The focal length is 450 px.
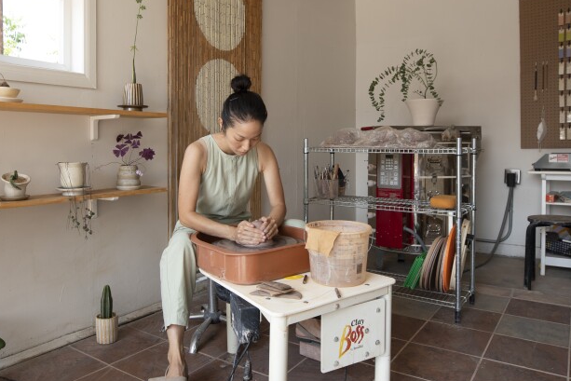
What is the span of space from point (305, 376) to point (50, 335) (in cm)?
130

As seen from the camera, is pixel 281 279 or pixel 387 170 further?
pixel 387 170

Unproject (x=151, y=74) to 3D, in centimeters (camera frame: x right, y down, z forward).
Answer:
(-82, -70, 266)

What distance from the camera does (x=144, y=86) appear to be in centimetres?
264

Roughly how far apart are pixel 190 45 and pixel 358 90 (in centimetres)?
263

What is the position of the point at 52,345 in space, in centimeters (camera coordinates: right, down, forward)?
(-118, 78, 229)

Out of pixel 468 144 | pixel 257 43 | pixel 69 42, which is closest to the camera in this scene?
pixel 69 42

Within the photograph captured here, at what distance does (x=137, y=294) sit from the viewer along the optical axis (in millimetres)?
2722

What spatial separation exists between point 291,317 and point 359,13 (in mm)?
4392

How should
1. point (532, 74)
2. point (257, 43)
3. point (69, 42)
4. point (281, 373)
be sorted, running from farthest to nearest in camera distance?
1. point (532, 74)
2. point (257, 43)
3. point (69, 42)
4. point (281, 373)

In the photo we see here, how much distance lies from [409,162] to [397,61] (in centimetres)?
164

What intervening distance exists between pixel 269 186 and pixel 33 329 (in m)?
1.36

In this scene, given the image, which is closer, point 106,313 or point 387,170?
point 106,313

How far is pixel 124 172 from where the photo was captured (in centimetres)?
238

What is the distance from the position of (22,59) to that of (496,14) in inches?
161

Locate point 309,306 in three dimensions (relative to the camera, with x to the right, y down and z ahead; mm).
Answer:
(72, 360, 1446)

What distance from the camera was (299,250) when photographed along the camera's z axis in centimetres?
171

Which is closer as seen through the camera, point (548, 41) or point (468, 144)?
point (468, 144)

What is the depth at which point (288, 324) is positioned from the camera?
1.40 m

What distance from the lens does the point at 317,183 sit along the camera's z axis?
337 cm

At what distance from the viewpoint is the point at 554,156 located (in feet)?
12.6

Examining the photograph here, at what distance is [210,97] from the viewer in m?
3.08

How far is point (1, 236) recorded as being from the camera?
206cm
